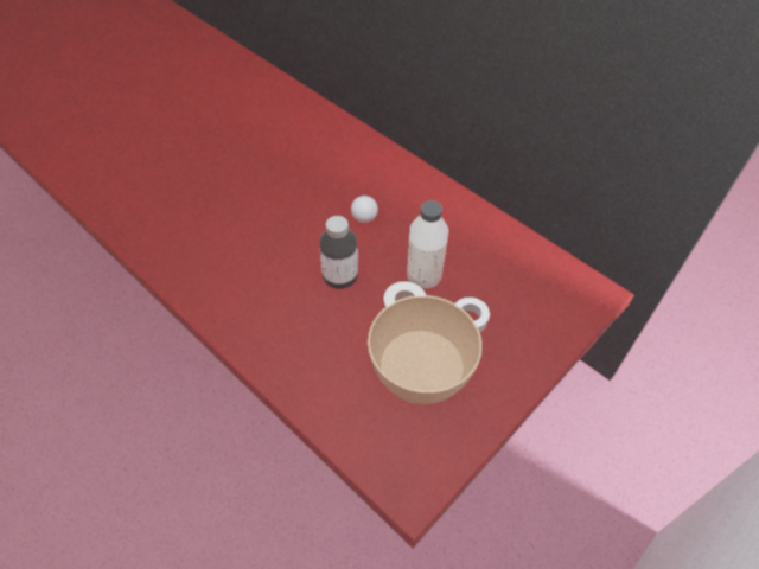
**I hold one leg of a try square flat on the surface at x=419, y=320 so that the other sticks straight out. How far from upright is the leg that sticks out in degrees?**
72 degrees

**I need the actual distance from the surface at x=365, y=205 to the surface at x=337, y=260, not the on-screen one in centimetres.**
14.5 cm

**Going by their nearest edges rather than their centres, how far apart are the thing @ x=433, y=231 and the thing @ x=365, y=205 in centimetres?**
10.2 cm

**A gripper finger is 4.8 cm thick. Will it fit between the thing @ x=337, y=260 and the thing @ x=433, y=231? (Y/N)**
Y

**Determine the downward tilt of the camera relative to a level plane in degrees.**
53 degrees

